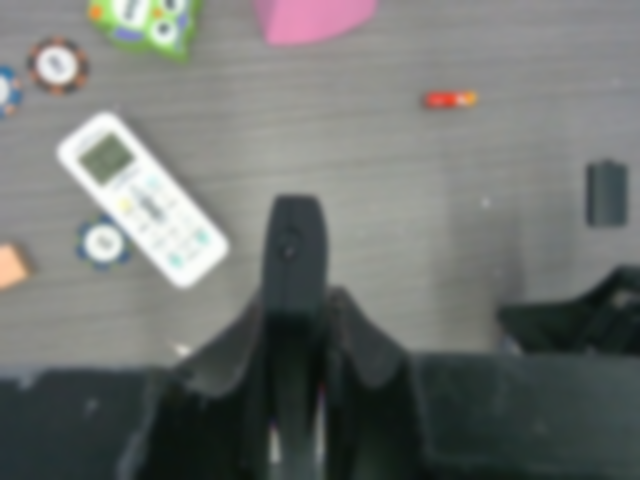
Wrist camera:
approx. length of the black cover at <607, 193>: 2.4 in.
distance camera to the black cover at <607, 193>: 15.3 in.
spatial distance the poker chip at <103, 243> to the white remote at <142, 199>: 1.9 in.
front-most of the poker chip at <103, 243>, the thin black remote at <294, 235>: The thin black remote.
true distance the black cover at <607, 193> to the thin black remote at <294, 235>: 15.9 in.
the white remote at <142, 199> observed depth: 11.8 in.
